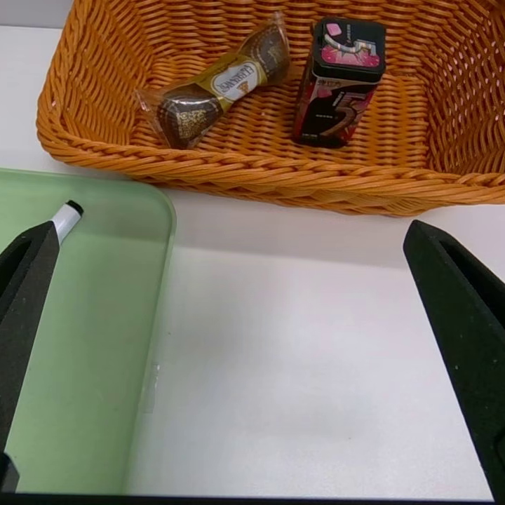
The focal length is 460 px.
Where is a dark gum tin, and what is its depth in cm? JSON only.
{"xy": [339, 80], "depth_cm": 27.8}
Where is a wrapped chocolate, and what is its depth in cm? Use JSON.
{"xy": [211, 90], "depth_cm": 32.5}
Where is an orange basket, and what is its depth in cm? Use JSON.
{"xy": [298, 174], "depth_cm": 25.0}
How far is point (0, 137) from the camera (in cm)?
38.1
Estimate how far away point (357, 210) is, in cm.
32.9
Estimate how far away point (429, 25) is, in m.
0.339
